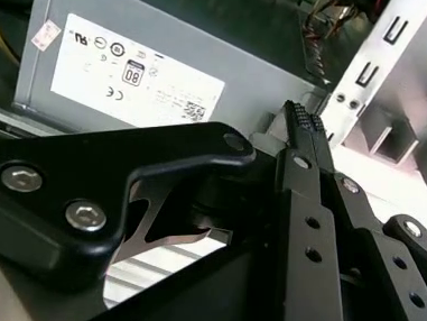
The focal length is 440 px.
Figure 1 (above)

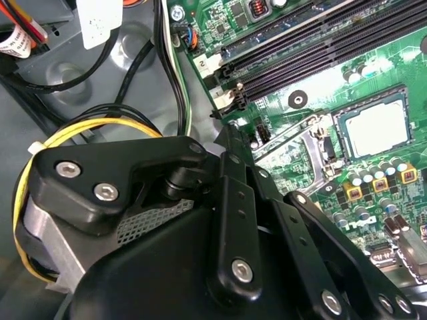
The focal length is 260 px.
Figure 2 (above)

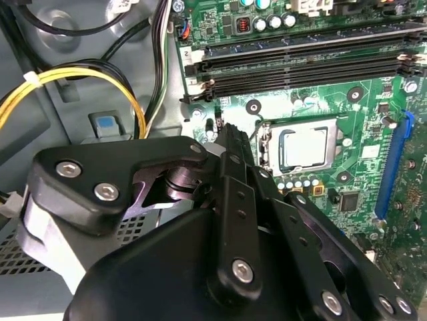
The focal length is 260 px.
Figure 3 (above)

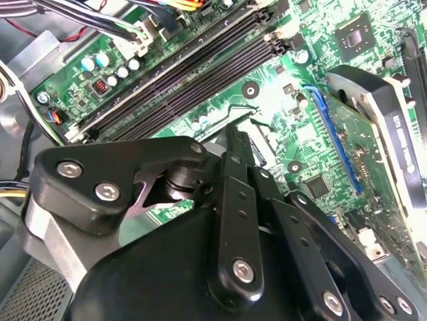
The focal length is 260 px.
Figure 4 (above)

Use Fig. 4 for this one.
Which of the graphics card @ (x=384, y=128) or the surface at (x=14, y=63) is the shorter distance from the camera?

the graphics card @ (x=384, y=128)

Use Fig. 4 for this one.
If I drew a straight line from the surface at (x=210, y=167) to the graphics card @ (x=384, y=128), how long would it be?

82 millimetres

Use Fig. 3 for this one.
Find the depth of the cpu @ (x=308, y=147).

213 millimetres

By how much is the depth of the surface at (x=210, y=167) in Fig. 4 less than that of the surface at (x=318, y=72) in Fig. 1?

109 millimetres

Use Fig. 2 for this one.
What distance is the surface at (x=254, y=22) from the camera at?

140 millimetres

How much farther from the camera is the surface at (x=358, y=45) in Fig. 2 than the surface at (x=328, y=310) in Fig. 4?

78 millimetres

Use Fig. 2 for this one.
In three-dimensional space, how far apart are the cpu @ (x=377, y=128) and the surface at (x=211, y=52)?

112 millimetres

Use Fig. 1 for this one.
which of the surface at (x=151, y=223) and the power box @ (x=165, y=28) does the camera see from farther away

the power box @ (x=165, y=28)

